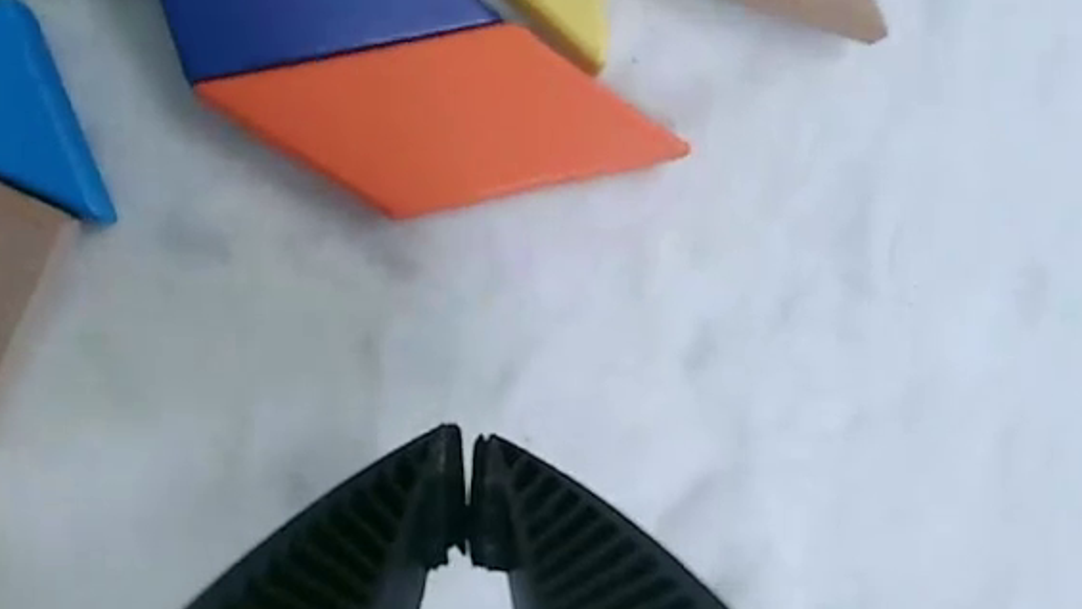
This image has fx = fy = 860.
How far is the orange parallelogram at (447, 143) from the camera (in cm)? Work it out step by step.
Physical size ~ 2.5 cm
Edges: (427, 39), (460, 205)
Apparent size = sqrt((460 - 427)**2 + (205 - 39)**2) = 169 px
Depth = focal length * physical size / apparent size = 860 * 2.5 / 169 = 12.7 cm
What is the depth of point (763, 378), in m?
0.15
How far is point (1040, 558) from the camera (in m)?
0.15
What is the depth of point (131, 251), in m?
0.14
